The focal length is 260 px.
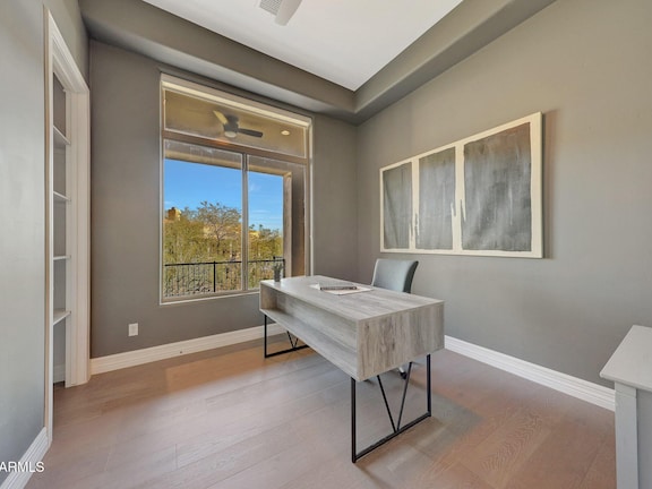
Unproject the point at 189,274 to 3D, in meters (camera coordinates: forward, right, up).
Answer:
(3.04, -1.59, -0.35)

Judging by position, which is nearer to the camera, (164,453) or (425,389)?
(164,453)

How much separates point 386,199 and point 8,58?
3.35m

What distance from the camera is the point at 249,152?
3.34 meters

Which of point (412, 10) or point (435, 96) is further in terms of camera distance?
point (435, 96)

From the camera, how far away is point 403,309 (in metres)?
1.54

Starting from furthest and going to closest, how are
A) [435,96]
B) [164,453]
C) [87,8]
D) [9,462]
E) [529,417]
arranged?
[435,96] > [87,8] > [529,417] > [164,453] > [9,462]

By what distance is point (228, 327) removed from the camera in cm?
307

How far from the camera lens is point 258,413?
71.8 inches

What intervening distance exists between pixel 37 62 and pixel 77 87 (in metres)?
0.91

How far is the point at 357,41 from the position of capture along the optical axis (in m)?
2.80

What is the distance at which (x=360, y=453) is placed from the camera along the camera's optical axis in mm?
1457

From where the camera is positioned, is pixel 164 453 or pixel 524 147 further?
pixel 524 147

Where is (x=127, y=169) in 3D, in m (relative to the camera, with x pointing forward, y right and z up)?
(2.54, -1.93, 0.73)

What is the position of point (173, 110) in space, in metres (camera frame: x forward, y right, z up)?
(2.91, -1.70, 1.50)

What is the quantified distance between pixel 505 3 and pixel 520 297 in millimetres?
2415

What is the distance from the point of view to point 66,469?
1.36 meters

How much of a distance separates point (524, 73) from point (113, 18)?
11.7 ft

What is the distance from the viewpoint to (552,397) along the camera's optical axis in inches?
78.2

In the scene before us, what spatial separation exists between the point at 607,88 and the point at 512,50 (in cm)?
87

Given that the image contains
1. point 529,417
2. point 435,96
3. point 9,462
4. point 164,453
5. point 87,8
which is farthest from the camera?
point 435,96

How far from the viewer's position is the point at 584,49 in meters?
1.96

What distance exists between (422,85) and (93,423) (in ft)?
14.2
